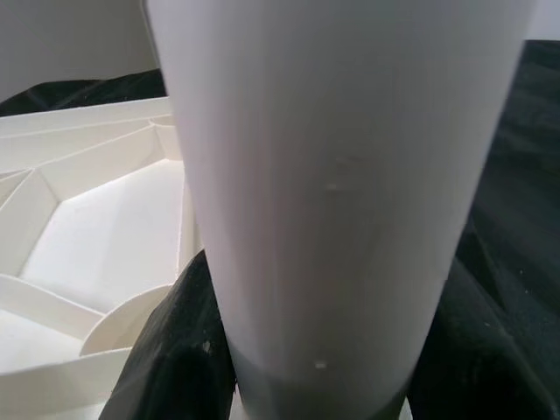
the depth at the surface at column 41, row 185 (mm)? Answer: 238 millimeters
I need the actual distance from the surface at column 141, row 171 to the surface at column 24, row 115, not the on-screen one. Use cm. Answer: 9.8 centimeters
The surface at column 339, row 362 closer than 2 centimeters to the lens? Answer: nope
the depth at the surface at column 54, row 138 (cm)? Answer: 25.0 centimeters
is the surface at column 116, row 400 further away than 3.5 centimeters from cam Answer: yep
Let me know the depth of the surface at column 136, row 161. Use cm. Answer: 26.6 centimeters
